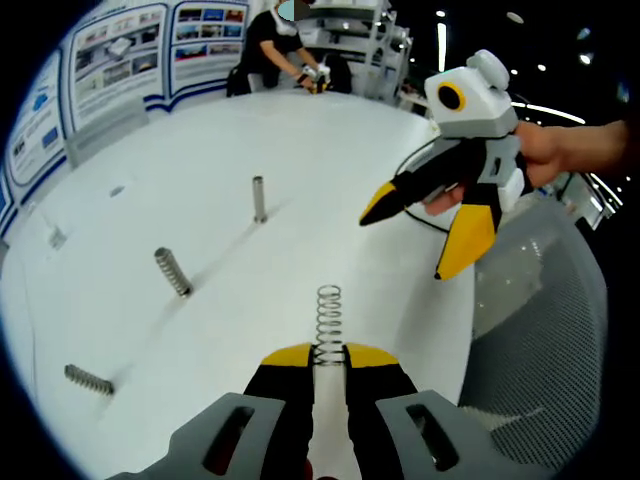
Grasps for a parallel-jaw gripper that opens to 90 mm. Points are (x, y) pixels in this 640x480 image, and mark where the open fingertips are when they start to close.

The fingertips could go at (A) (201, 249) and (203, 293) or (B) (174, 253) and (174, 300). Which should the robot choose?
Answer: B

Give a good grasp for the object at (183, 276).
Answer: [[149, 286], [202, 263]]

